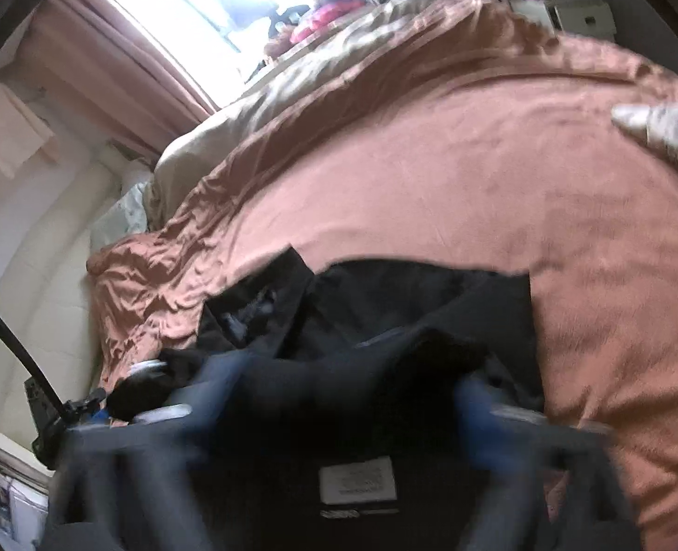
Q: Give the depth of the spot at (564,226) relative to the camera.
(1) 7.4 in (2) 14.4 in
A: 1
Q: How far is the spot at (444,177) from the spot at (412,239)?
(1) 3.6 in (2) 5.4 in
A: 1
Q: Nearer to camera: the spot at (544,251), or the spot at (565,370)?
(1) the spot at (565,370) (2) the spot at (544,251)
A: 1
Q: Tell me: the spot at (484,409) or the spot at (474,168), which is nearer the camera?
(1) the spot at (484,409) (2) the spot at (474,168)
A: 1
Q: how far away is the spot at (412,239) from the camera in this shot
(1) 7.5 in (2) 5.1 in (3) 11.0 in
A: 3
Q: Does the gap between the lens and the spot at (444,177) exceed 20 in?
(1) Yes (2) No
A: 2
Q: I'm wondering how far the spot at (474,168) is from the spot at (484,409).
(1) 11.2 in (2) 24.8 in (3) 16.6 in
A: 1
